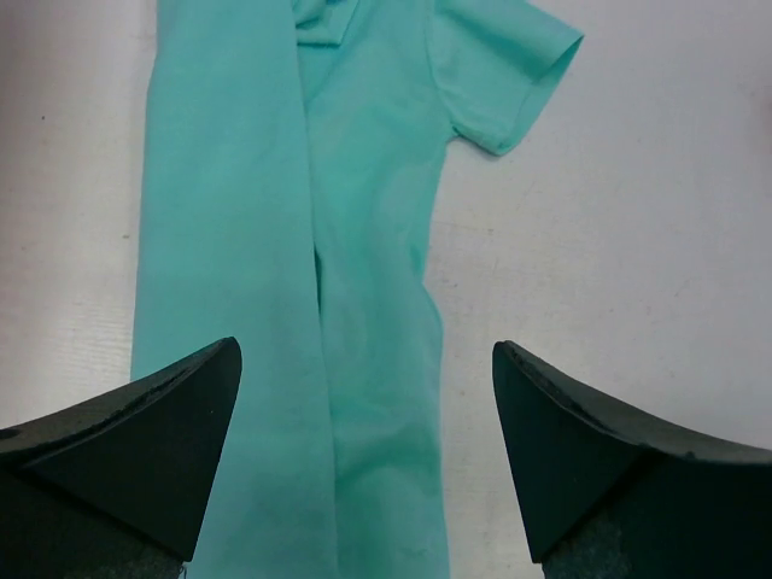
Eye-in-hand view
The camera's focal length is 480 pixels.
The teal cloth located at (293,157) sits 20.0 cm from the gripper's fingertips.
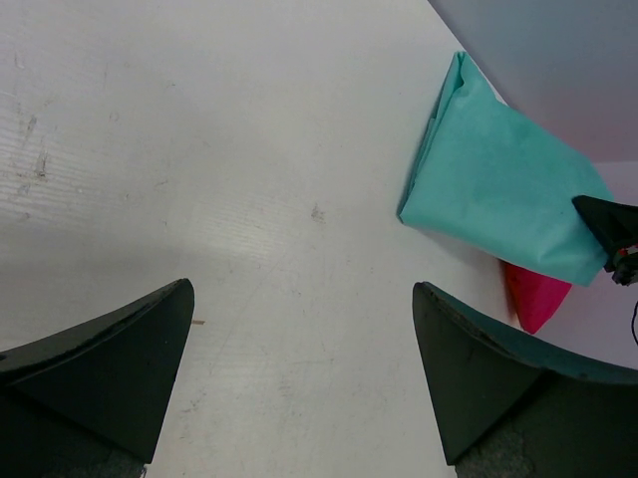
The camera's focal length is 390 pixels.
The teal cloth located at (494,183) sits 34.4 cm from the gripper's fingertips.
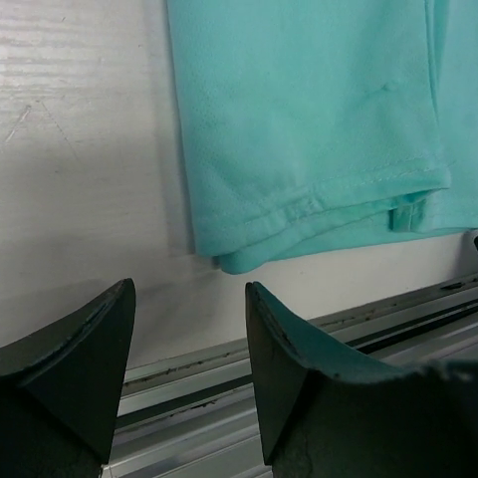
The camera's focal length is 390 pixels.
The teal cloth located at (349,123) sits 10.6 cm from the gripper's fingertips.
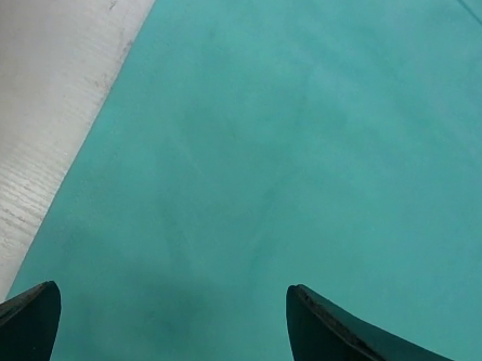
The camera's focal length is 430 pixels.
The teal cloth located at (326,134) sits 16.2 cm from the gripper's fingertips.
